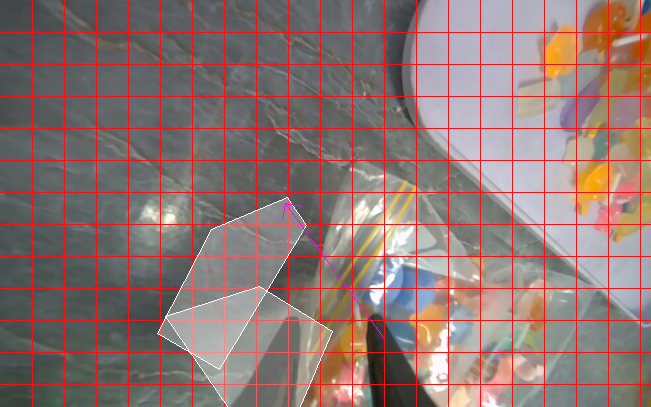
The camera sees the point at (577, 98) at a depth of 131 mm.
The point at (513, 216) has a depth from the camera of 136 mm.
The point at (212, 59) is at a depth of 77 mm.
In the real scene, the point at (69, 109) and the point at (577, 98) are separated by 232 mm, point to point.
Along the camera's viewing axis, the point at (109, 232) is 80 mm out.
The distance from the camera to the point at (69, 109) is 69 mm.
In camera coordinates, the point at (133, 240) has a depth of 82 mm.
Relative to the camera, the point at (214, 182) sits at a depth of 86 mm.
